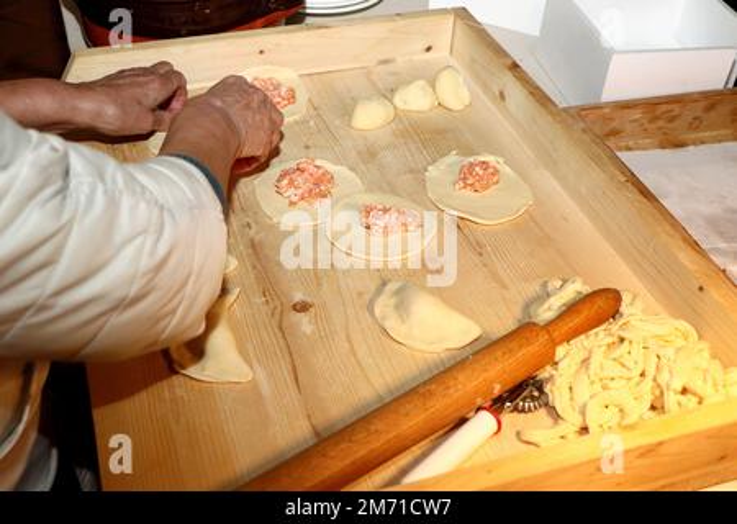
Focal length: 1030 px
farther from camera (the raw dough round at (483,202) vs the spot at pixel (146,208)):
raw dough round at (483,202)
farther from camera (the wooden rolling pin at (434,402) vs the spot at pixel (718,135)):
spot at pixel (718,135)
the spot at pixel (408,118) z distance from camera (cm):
116.7
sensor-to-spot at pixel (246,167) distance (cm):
107.4
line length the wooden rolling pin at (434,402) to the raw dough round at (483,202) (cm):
31.4
